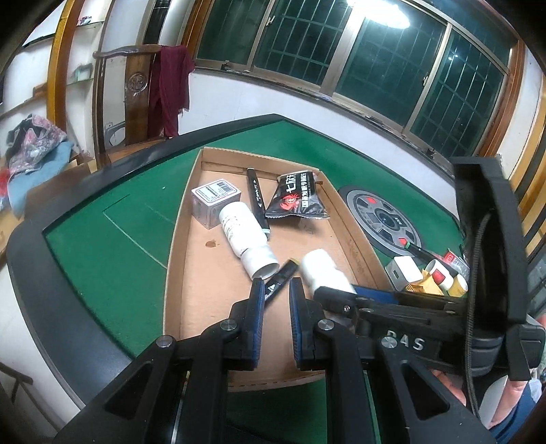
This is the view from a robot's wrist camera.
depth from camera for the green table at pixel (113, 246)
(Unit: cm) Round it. 16
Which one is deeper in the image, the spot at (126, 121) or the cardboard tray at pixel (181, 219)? spot at (126, 121)
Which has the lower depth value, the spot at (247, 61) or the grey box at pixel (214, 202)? grey box at pixel (214, 202)
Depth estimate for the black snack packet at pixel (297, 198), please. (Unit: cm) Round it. 24
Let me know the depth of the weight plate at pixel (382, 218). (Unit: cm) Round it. 36
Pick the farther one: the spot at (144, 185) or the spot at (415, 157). spot at (415, 157)
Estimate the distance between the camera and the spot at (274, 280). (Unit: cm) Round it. 18
